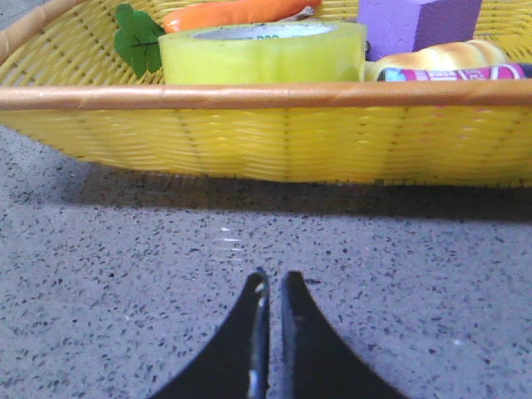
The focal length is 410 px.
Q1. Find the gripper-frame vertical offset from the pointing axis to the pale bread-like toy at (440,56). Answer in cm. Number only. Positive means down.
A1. -6.1

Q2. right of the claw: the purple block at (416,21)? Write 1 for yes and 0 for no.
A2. 1

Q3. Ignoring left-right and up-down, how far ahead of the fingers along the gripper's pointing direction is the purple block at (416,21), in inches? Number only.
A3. 7.4

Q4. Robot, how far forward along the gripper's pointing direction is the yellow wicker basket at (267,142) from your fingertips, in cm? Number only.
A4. 7.5

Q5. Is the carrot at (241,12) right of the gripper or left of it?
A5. left

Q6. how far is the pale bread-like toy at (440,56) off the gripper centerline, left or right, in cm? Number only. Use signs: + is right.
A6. 10.0

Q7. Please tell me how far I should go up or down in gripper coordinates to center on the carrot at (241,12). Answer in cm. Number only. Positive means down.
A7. -9.0

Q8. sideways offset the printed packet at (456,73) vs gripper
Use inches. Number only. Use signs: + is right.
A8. 3.5

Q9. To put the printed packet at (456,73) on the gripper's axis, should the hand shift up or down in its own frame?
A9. up

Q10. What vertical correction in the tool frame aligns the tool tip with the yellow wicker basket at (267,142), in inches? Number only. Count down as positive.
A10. -1.1

